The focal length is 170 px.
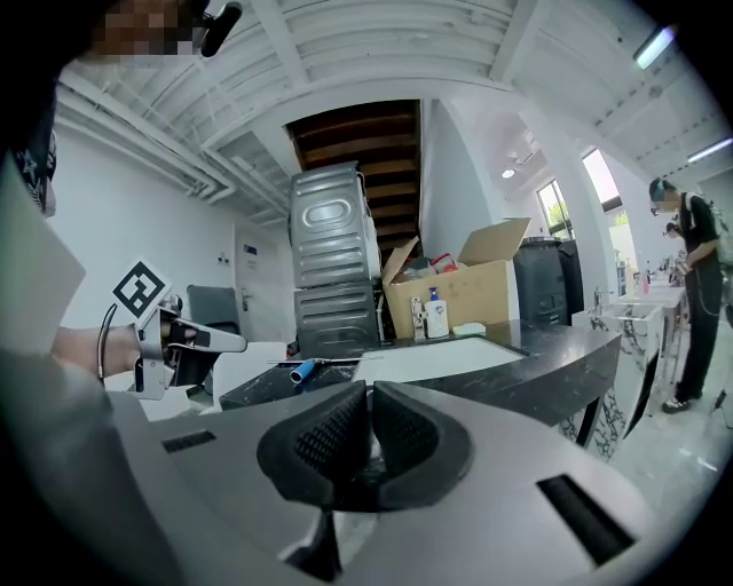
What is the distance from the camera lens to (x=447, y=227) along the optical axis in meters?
1.670

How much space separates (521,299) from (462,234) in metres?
0.733

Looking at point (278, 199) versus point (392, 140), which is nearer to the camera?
point (392, 140)

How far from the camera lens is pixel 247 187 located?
1.846m

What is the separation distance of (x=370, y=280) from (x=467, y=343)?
0.646m

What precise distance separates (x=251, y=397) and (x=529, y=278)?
1629mm

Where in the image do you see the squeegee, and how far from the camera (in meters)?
[304,371], 0.397 meters

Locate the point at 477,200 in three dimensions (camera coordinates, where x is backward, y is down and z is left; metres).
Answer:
(-1.042, -0.682, -0.779)

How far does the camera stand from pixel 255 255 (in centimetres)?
263.4

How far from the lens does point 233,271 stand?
82.04 inches

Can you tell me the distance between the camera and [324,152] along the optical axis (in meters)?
1.525

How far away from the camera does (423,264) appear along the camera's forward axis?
1.515 metres

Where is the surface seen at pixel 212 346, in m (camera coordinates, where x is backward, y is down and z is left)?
(-0.175, 0.067, 0.205)

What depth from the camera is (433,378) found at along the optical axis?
1.114 feet

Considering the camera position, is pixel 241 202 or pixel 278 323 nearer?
pixel 241 202

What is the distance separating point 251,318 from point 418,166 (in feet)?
10.111

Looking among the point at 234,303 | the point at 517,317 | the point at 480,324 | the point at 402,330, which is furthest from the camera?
the point at 234,303

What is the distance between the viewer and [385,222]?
7.956 ft
